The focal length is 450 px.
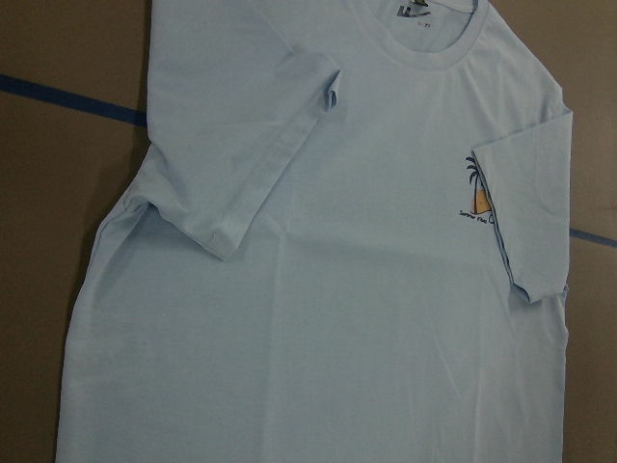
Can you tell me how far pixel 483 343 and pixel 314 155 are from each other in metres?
0.261

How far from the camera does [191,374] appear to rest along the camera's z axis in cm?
31.1

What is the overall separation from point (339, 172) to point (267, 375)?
0.573 ft

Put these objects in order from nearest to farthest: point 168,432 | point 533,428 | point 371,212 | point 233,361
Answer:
point 168,432 < point 233,361 < point 371,212 < point 533,428

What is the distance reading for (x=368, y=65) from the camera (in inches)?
15.89

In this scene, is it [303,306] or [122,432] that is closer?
[122,432]

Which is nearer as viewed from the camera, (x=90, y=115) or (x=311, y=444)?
(x=90, y=115)

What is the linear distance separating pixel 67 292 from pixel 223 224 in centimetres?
10.8

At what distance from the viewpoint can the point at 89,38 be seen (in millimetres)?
291

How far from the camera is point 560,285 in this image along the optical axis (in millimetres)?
494

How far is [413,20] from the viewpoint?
17.07 inches

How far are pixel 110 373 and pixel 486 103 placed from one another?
0.435m

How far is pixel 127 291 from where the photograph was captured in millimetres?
293

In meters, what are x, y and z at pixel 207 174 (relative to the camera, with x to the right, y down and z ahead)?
(-0.072, -0.043, 0.318)

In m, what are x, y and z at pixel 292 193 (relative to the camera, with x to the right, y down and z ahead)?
(-0.013, -0.033, 0.358)

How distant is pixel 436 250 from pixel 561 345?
224 millimetres

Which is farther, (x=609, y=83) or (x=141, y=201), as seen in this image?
(x=609, y=83)

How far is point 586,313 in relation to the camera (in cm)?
55.2

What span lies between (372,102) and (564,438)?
443mm

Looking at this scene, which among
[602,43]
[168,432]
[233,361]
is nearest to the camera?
[168,432]

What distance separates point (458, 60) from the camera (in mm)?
461

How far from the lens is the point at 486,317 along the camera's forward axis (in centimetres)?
46.1

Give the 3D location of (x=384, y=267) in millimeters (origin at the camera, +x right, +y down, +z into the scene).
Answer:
(67, 30, 398)
